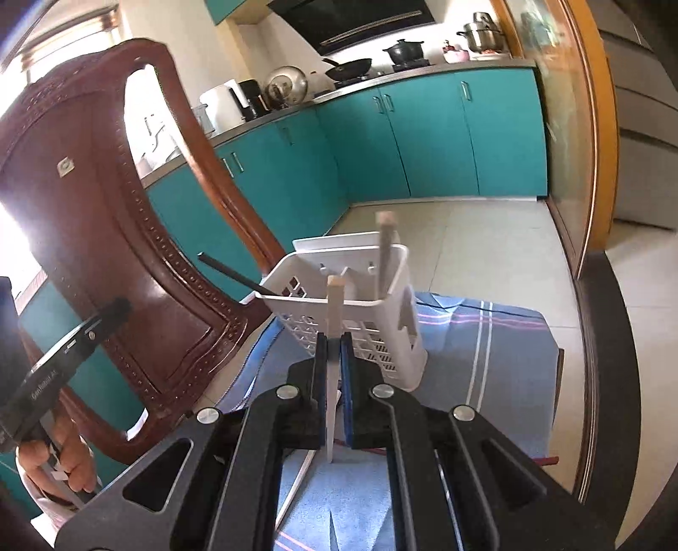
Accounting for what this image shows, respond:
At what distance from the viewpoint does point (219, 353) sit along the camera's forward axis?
314 mm

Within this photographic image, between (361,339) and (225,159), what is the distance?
3.161ft

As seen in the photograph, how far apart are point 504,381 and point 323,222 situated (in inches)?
52.50

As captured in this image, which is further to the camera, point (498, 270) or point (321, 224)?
point (321, 224)

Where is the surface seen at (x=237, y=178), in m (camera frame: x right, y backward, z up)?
(-0.402, -0.963, 0.392)

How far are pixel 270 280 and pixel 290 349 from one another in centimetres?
14.8

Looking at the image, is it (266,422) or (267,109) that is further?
(267,109)

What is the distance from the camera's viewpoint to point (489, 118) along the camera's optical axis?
93.6 cm

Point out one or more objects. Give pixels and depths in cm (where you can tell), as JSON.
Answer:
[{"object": "blue striped cloth", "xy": [487, 335], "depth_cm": 26.7}, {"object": "black chopstick", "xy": [237, 276], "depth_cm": 23.5}, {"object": "white slotted utensil basket", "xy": [360, 297]}, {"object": "pale chopstick", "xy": [335, 322], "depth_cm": 11.2}]

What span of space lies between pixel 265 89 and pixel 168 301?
160.6 cm

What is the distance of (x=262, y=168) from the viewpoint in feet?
3.504

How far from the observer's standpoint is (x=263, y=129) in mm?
1039

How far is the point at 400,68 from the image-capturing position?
43.89 inches

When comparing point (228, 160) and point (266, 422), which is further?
point (228, 160)

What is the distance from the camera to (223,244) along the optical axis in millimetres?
942

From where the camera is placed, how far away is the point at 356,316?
0.661 ft

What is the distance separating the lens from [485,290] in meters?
0.838

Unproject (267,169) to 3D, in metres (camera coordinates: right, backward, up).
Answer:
(-0.311, -1.087, 0.474)
